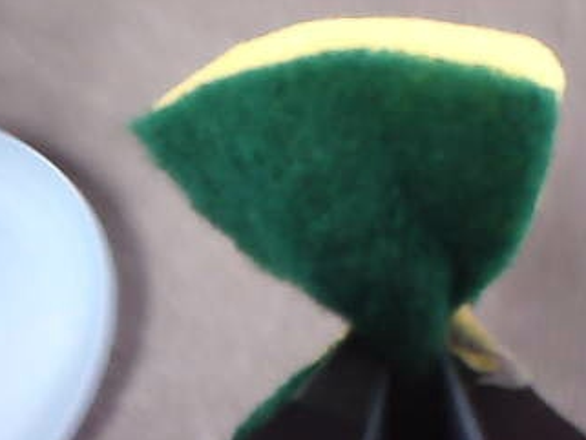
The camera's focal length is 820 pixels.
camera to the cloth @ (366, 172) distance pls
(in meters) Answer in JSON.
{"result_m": 0.111}
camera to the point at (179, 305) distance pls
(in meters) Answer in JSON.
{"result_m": 0.378}
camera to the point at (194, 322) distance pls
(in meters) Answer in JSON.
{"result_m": 0.375}
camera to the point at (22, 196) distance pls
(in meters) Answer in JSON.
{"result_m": 0.385}
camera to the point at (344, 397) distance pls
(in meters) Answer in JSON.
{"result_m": 0.100}
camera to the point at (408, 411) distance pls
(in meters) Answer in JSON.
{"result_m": 0.117}
